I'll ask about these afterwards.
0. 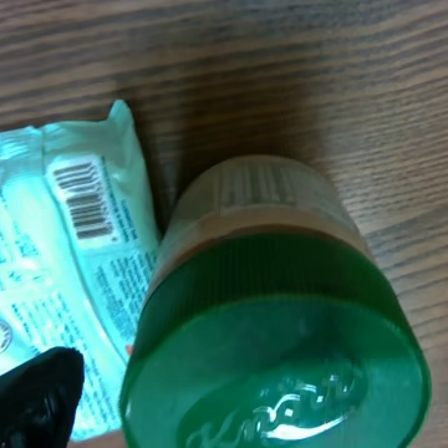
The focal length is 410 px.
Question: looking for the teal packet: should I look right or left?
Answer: left

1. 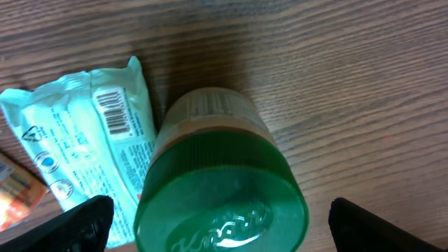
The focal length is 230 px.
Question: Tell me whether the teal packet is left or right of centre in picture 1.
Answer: left

